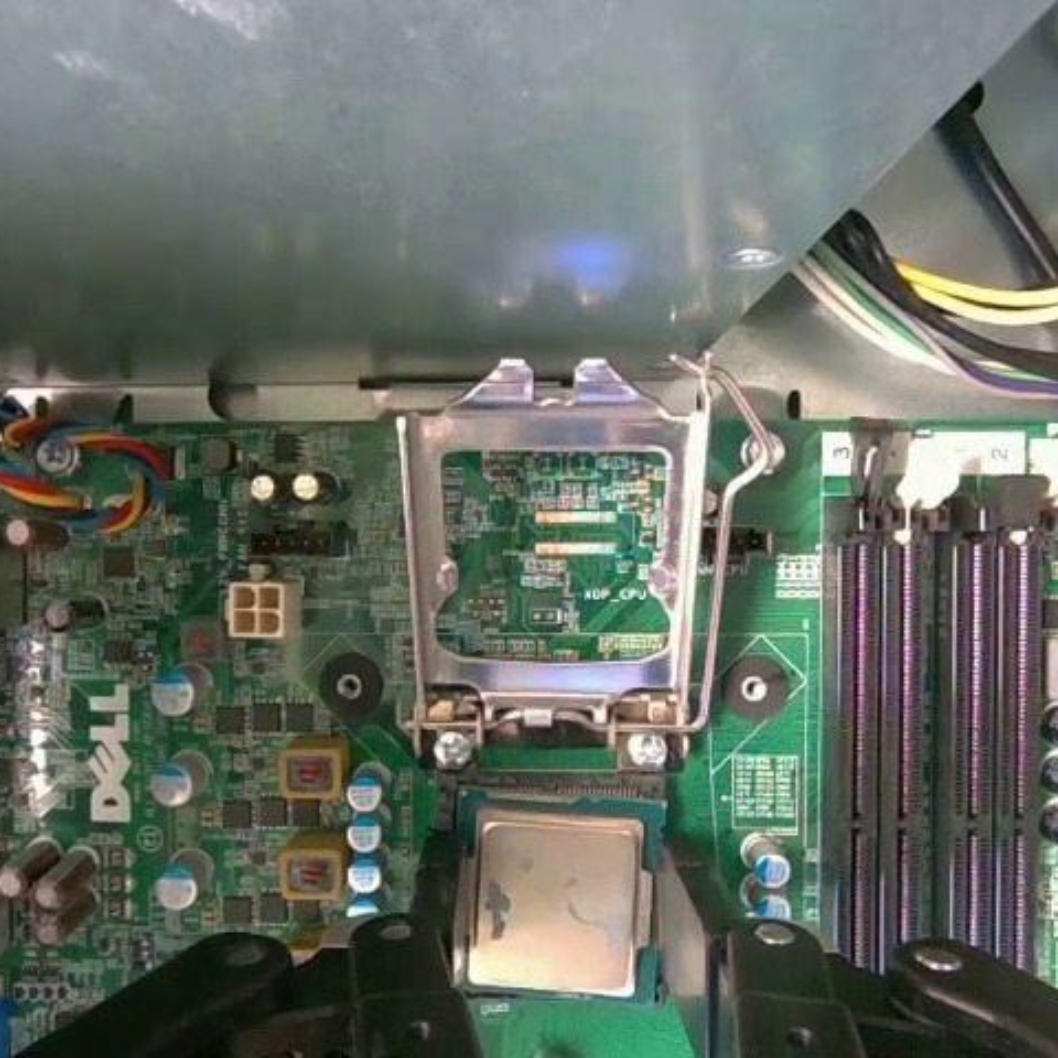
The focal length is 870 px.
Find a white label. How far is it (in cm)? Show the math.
Pixel: (109, 761)
Endpoints: (108, 695), (111, 823)
Apparent span = sqrt((111 - 108)^2 + (823 - 695)^2) = 128 px
Physical span: about 2.4 cm
Depth = focal length * physical span / apparent span = 870 * 2.4 / 128 = 16.3 cm
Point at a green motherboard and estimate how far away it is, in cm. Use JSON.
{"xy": [554, 530], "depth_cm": 16.2}
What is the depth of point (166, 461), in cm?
16.3
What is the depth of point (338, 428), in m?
0.162
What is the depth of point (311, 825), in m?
0.163
